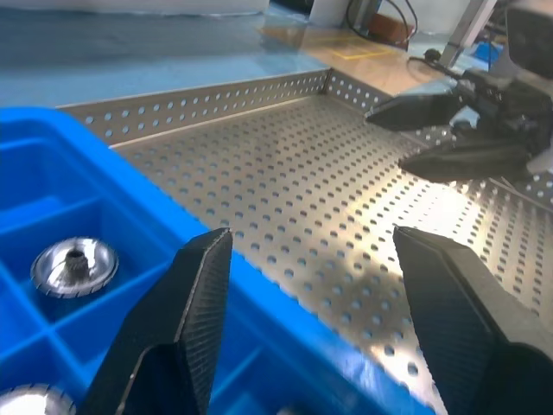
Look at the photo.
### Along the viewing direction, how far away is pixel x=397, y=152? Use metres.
0.414

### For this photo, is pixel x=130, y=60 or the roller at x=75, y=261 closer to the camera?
roller at x=75, y=261

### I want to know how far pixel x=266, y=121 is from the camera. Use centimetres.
39.2

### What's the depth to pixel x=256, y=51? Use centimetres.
60.0

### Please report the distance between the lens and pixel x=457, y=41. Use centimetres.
83.3

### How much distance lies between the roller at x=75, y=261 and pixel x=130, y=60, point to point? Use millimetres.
355

